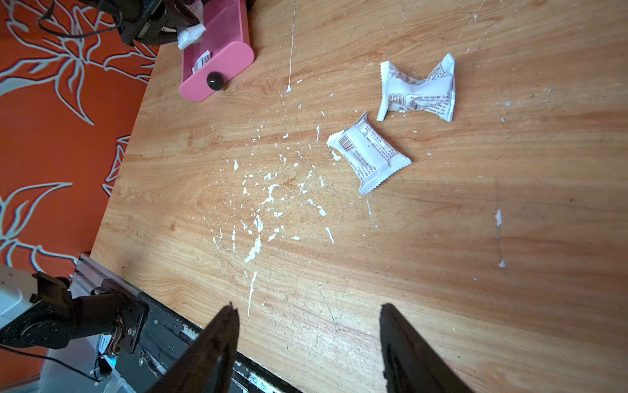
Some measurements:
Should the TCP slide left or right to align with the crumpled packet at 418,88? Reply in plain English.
My answer: right.

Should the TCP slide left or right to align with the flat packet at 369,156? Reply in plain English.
My answer: right.

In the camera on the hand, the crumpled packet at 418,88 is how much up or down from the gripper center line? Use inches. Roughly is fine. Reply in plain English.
Target offset 3 inches up.

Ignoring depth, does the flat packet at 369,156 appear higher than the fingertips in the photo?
Yes.

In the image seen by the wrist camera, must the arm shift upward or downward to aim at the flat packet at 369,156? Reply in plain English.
Looks like up.

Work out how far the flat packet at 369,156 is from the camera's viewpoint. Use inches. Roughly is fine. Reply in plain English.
It's about 9 inches away.

